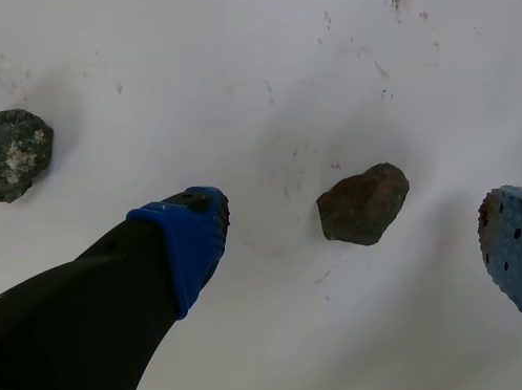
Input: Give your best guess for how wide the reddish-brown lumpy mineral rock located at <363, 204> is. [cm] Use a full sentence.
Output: The reddish-brown lumpy mineral rock located at <363, 204> measures 2.9 cm across.
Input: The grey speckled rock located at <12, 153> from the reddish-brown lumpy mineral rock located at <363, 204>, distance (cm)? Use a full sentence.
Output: The grey speckled rock located at <12, 153> and the reddish-brown lumpy mineral rock located at <363, 204> sit about 9.7 cm from each other.
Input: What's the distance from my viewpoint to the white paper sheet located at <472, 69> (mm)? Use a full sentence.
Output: Along the camera's viewing axis, the white paper sheet located at <472, 69> is 120 mm out.
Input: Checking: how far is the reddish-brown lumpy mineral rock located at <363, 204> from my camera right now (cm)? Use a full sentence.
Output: In camera coordinates, the reddish-brown lumpy mineral rock located at <363, 204> has a depth of 11.7 cm.
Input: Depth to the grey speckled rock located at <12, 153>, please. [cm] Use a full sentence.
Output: From the lens, the grey speckled rock located at <12, 153> is about 11.0 cm away.
